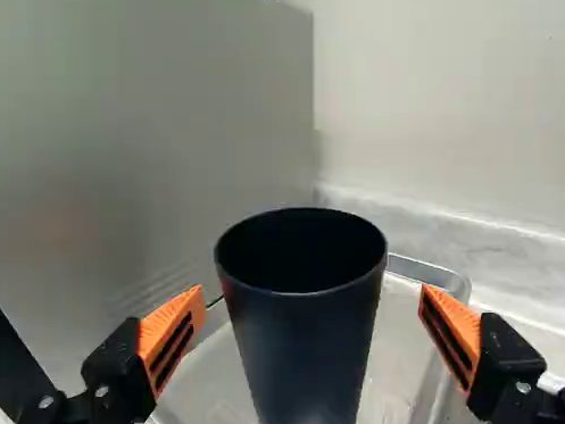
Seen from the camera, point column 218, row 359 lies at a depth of 27.1 centimeters.
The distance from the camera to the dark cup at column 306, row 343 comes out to 11.1 centimeters.
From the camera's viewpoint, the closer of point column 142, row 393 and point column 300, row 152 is point column 142, row 393.
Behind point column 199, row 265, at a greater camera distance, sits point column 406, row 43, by 5.1 centimeters.
